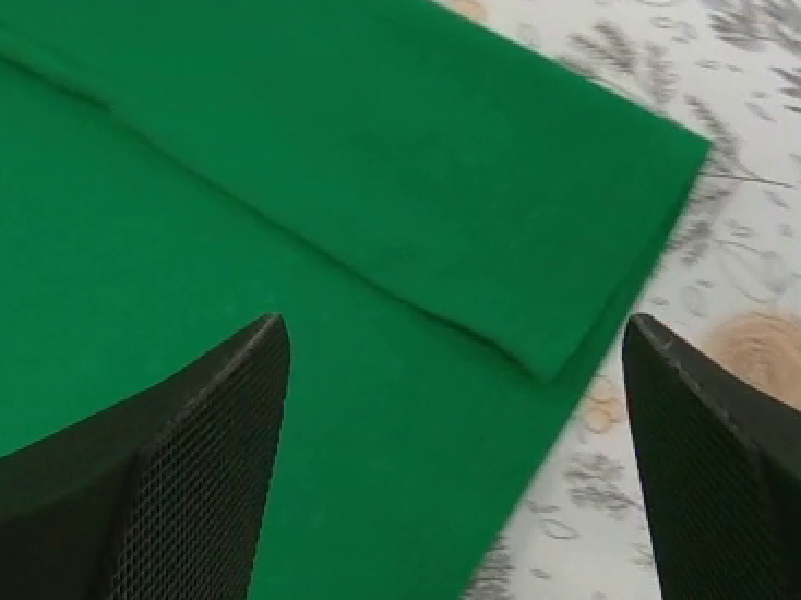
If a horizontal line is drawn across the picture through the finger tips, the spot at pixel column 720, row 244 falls above it.
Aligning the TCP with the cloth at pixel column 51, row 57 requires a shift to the left.
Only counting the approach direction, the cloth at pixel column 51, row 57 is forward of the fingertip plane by 6.1 inches.
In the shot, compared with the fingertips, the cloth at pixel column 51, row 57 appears higher.
